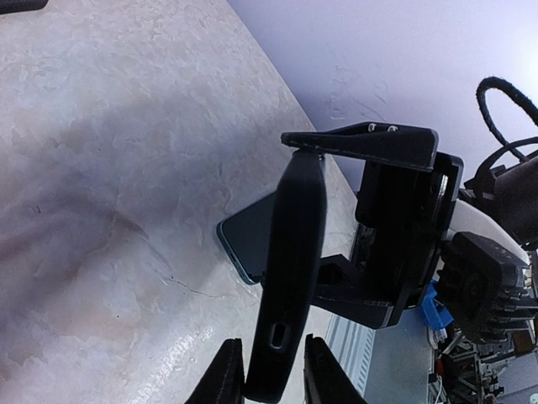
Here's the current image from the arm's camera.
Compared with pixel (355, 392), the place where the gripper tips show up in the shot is higher.
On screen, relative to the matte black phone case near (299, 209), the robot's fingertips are lower.
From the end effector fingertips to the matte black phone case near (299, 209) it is 0.056m.
